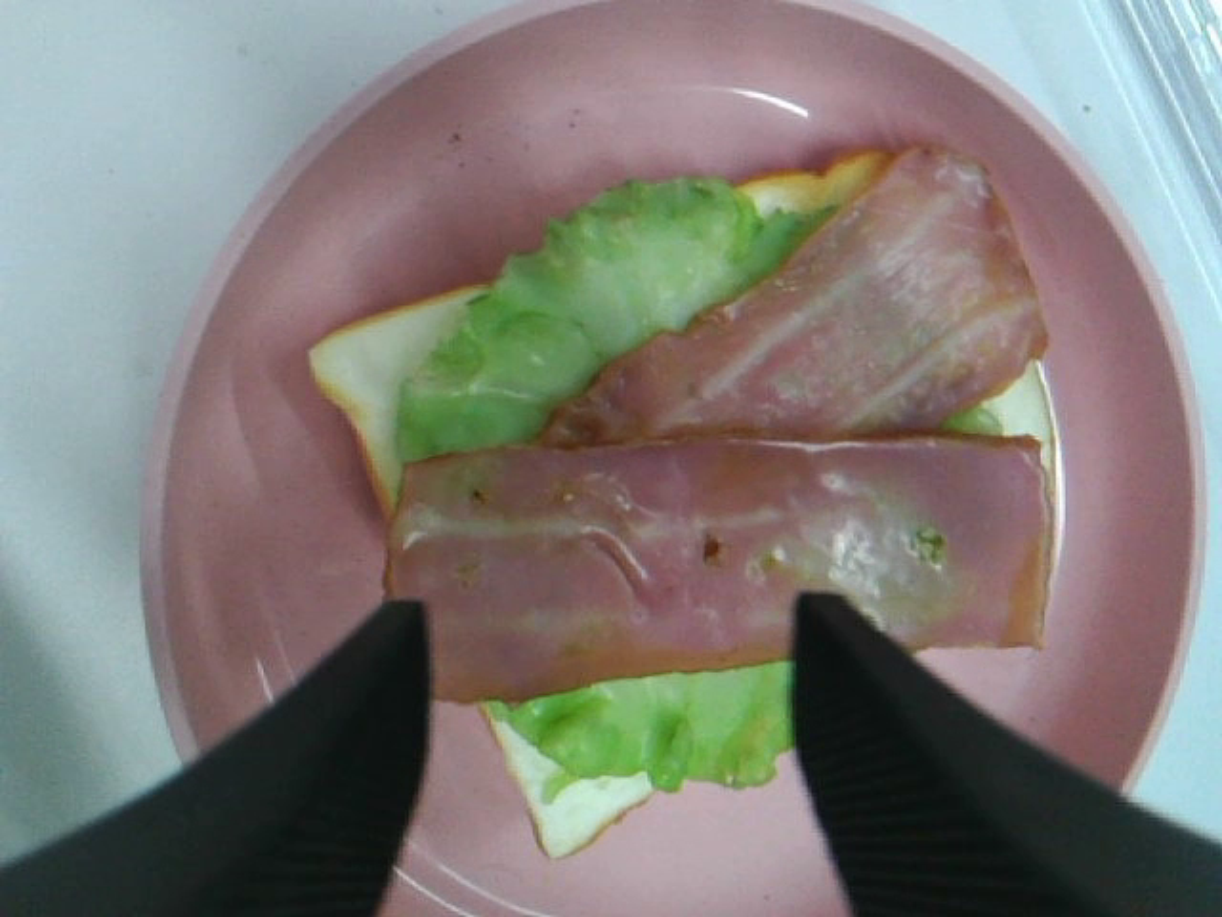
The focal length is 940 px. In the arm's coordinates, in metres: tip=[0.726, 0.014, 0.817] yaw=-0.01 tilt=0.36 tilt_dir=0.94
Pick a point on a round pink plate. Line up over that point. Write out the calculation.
Round pink plate: at (548, 104)
Going straight down, the gripper lands at: (545, 579)
Error right in the picture ≈ 0.004 m
Error up in the picture ≈ 0.089 m
Picture right, in the arm's axes = (cos(yaw), sin(yaw)) = (cos(-0.01), sin(-0.01)) = (1.000, -0.010)
Picture up, in the arm's axes = (-sin(yaw), cos(yaw)) = (0.010, 1.000)
Move = error right · picture right + error up · picture up = 0.004 · (1.000, -0.010) + 0.089 · (0.010, 1.000) = (0.005, 0.089) m
Target = tip + move = (0.726, 0.014) + (0.005, 0.089) = (0.731, 0.103) m
Distance to move = √(0.005² + 0.089²) = 0.089 m
Lined up before moving (within 0.02 m)? 0.089 ≥ 0.02, so no
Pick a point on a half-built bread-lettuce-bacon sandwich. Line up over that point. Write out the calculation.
Half-built bread-lettuce-bacon sandwich: at (715, 405)
Going straight down, the gripper lands at: (545, 579)
Error right in the picture ≈ 0.032 m
Error up in the picture ≈ 0.030 m
Picture right, in the arm's axes = (cos(yaw), sin(yaw)) = (cos(-0.01), sin(-0.01)) = (1.000, -0.010)
Picture up, in the arm's axes = (-sin(yaw), cos(yaw)) = (0.010, 1.000)
Move = error right · picture right + error up · picture up = 0.032 · (1.000, -0.010) + 0.030 · (0.010, 1.000) = (0.032, 0.030) m
Target = tip + move = (0.726, 0.014) + (0.032, 0.030) = (0.758, 0.044) m
Distance to move = √(0.032² + 0.030²) = 0.044 m
Lined up before moving (within 0.02 m)? 0.044 ≥ 0.02, so no
